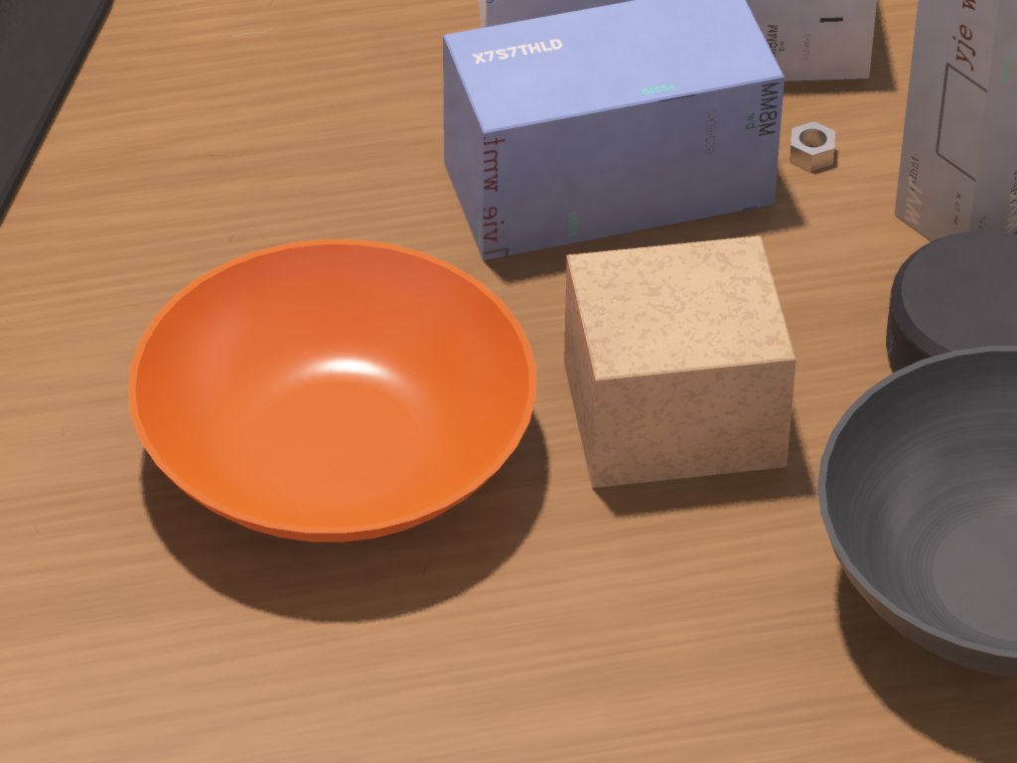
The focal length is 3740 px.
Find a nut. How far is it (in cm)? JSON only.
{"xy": [812, 138], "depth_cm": 166.1}
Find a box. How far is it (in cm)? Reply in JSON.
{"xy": [610, 121], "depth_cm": 157.4}
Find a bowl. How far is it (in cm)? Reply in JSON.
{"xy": [332, 388], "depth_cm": 155.3}
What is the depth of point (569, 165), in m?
1.585
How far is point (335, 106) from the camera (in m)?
1.681
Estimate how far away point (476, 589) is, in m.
1.483
